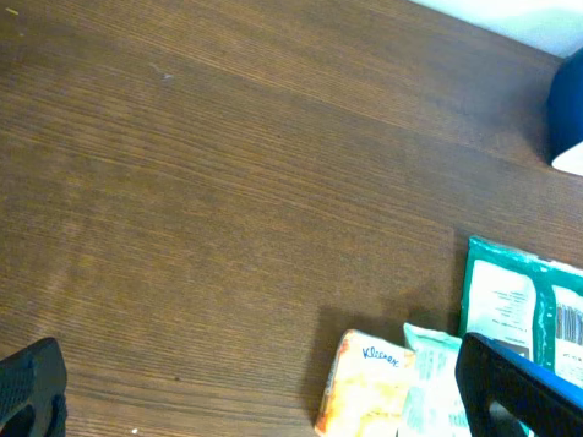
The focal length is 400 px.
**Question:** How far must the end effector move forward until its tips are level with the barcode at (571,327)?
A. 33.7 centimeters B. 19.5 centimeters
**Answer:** B.

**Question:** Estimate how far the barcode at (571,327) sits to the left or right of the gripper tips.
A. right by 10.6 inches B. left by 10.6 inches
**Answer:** A.

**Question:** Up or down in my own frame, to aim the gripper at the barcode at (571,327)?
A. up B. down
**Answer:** B.

